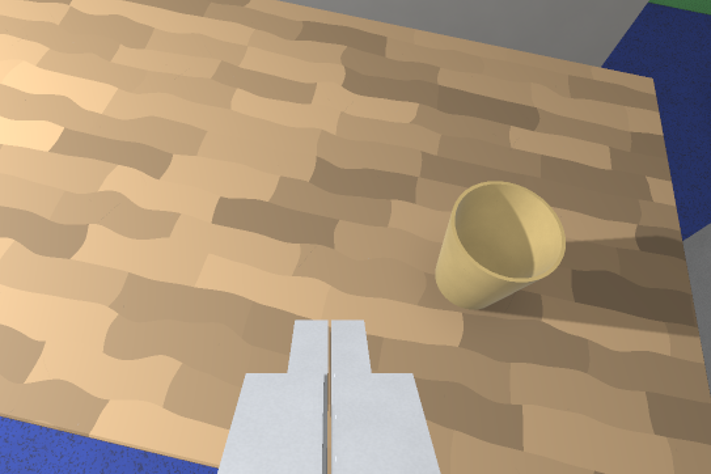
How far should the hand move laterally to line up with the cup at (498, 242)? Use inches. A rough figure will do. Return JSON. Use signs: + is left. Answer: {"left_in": -6}
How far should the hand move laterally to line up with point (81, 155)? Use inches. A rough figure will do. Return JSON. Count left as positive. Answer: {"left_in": 10}
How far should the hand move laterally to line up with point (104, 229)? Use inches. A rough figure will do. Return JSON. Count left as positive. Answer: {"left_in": 8}
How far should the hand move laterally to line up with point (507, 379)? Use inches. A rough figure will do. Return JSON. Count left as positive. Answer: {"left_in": -6}
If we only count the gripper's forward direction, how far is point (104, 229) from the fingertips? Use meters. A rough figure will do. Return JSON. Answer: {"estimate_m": 0.29}
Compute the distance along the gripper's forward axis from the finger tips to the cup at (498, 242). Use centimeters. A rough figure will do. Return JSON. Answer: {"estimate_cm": 28}
